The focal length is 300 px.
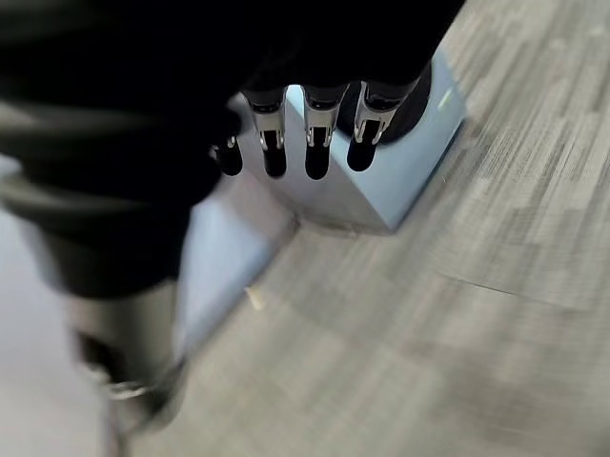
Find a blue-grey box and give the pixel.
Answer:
[390,181]

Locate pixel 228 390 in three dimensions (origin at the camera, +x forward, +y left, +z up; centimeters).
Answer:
(95.2, 19.3, -47.2)

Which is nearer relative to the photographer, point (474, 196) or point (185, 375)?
point (474, 196)

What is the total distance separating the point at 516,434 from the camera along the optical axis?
49.1 cm

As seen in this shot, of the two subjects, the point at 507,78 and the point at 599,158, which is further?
the point at 507,78

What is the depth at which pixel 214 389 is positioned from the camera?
3.251ft

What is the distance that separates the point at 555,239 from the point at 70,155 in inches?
33.10

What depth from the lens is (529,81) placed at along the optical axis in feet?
3.20

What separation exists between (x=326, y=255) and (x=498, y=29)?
1234 mm

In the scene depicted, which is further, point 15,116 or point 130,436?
point 130,436

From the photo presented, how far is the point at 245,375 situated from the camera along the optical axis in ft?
3.12

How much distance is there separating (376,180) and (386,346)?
436 millimetres

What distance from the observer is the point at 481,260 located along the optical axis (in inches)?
28.04

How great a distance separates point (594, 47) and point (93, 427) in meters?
2.02

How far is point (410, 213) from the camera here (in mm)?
946

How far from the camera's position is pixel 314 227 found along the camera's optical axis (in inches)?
47.96

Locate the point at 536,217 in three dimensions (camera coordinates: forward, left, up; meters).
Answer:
(0.694, -0.567, 0.054)

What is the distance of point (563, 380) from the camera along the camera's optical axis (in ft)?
1.62
